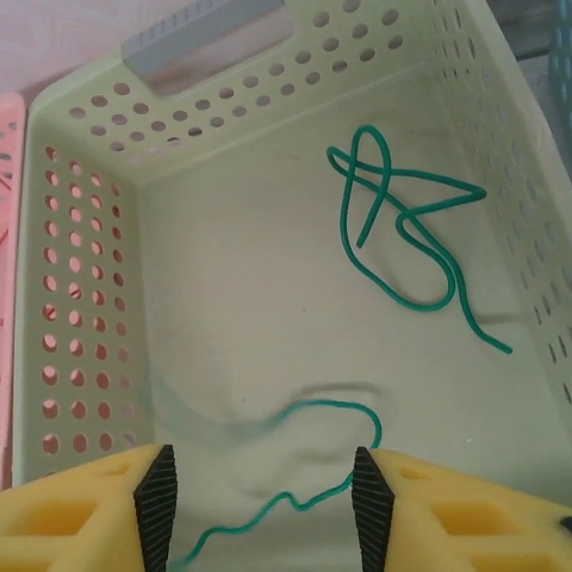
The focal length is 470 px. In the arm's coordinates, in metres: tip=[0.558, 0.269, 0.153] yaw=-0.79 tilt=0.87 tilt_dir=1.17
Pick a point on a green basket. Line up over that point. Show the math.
Green basket: at (84, 238)
Going straight down, the gripper lands at: (386, 458)
Error right in the image: about -0.142 m
Error up in the image: about 0.111 m
Image right, in the arm's axes = (cos(yaw), sin(yaw)) = (cos(-0.79), sin(-0.79)) = (0.704, -0.710)
Image up, in the arm's axes = (-sin(yaw), cos(yaw)) = (0.710, 0.704)
Move = error right * image right + error up * image up = -0.142 * (0.704, -0.710) + 0.111 * (0.710, 0.704) = (-0.021, 0.179) m
Goal = tip + move = (0.558, 0.269) + (-0.021, 0.179) = (0.537, 0.448) m
Length of the move = sqrt((-0.021)^2 + 0.179^2) = 0.180 m
Lined up before moving (within 0.02 m)? 0.180 >= 0.02, so no
